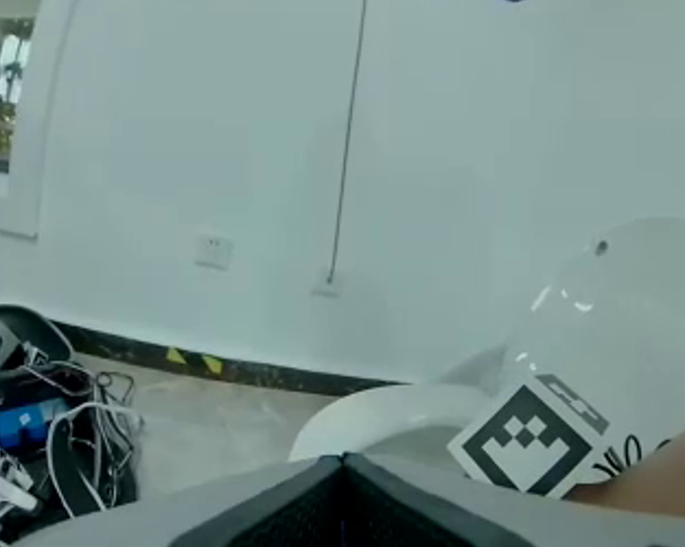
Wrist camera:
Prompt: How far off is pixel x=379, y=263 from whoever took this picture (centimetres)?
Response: 96.9 cm, roughly.

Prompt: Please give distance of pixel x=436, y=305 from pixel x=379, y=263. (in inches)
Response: I get 9.9 in.

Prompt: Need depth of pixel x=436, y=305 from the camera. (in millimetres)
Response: Somewhere near 1055 mm.

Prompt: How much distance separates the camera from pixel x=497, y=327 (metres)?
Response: 1.142 m from the camera.

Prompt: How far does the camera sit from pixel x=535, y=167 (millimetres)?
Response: Pixel x=535, y=167 sits about 971 mm away.

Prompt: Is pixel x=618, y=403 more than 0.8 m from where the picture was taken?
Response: no

